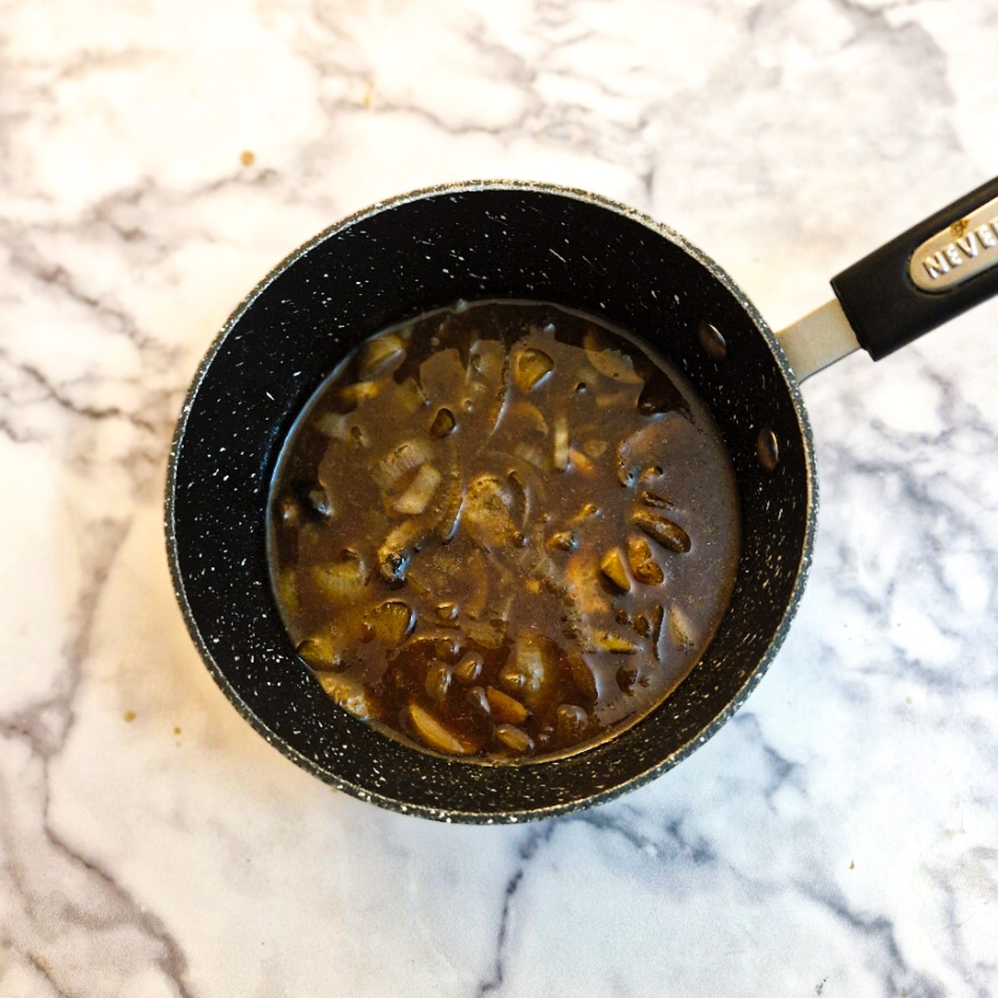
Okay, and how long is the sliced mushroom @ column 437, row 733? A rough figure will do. about 20 mm
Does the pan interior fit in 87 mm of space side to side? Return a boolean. false
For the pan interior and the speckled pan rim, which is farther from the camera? the pan interior
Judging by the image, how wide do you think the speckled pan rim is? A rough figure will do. about 165 mm
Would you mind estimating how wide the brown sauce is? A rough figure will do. about 132 mm
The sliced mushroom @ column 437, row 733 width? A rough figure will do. about 8 mm
